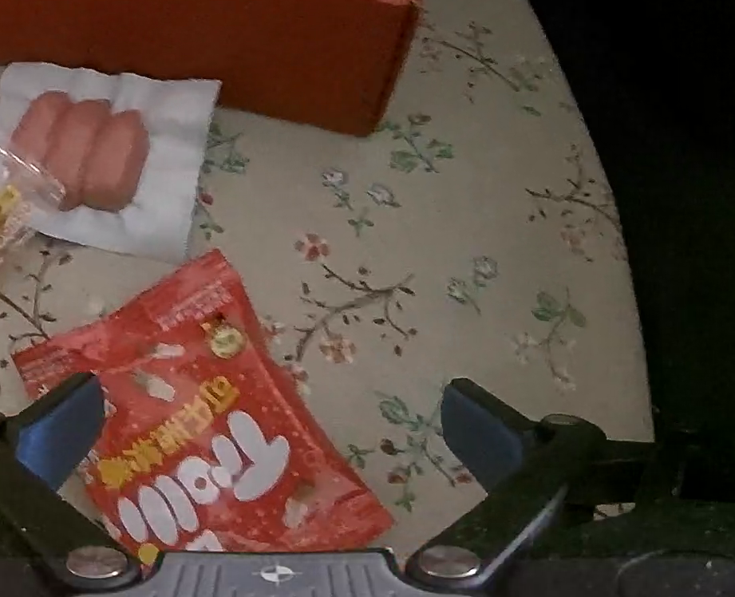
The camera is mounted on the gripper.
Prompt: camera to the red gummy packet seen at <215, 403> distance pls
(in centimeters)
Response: 16.3 cm.

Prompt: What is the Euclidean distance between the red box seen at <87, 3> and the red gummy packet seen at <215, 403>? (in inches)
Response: 5.4 in.

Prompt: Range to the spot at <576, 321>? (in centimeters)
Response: 21.1 cm.

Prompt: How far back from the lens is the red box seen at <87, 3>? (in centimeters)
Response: 16.5 cm.

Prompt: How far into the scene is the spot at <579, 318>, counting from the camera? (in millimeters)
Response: 212 mm.

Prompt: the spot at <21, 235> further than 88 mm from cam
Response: Yes.

